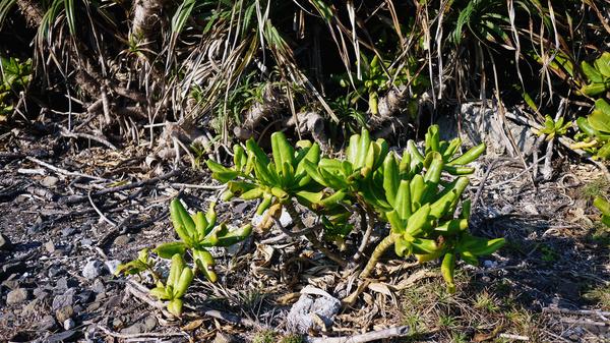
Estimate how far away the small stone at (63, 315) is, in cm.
224.4
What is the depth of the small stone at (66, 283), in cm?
241.1
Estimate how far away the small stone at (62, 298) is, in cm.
230.9
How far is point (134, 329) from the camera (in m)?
2.18
